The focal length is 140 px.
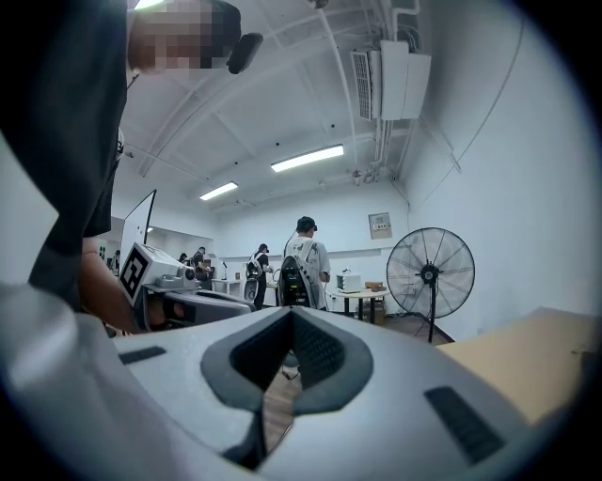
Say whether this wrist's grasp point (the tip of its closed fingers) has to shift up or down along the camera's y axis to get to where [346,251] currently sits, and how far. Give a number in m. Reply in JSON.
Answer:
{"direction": "down", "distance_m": 0.203}

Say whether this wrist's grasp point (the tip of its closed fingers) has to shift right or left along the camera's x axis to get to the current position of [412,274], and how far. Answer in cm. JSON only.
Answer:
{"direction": "right", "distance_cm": 111.6}

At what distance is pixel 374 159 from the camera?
2.567 m

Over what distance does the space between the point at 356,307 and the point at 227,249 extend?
14.140 feet

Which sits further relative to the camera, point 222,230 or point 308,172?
point 222,230

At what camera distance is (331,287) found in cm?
323.3

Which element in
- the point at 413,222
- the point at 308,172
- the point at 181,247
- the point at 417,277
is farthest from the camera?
the point at 181,247

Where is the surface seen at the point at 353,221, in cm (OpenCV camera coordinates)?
(146.2, -45.8, 319.9)

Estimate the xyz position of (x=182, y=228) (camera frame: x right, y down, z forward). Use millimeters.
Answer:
(-3347, -361, 3737)

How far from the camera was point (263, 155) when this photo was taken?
2779 mm

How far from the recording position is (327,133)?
7.134 feet

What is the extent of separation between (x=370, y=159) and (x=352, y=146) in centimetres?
54.8

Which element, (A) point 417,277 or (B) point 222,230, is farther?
(B) point 222,230

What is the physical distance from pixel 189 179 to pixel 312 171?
3357 millimetres

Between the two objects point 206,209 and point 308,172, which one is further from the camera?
point 206,209

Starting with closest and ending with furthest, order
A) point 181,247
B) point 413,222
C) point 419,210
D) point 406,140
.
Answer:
point 406,140, point 419,210, point 413,222, point 181,247

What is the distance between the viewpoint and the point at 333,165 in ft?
9.730

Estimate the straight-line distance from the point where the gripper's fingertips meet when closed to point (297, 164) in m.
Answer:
2.534

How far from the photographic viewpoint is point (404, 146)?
6.219 ft

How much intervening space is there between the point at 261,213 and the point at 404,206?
390.4 cm

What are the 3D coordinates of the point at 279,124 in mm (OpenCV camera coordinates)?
(-210, -2060, 2094)

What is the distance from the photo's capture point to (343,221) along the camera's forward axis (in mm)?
3290

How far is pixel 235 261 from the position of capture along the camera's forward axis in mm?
4532

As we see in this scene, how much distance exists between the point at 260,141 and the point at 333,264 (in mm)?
3140

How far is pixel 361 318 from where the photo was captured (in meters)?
2.296

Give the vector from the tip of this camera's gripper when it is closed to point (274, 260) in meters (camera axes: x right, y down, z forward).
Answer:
(-0.485, 0.514, 3.798)

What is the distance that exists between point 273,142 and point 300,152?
60.4 cm
